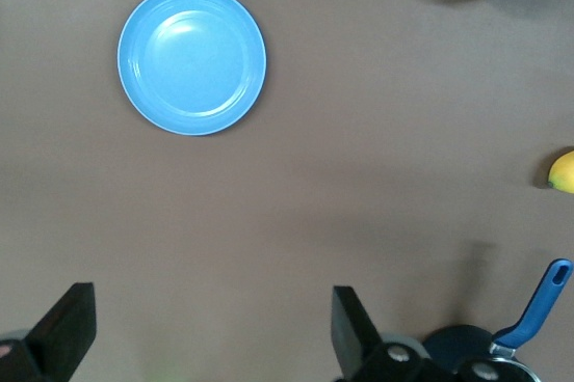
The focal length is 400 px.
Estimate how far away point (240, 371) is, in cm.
67.3
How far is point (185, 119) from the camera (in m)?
0.570
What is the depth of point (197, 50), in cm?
55.4
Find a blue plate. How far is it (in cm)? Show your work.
Location: (191, 56)
Endpoints: (118, 59), (265, 59)
Apparent size = 265 − 118 = 147 px
Real size ≈ 19.9 cm
Depth = focal length × real size ÷ apparent size = 400 × 19.9 ÷ 147 = 54.1 cm
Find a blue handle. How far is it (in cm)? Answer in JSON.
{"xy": [513, 336], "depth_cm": 55.6}
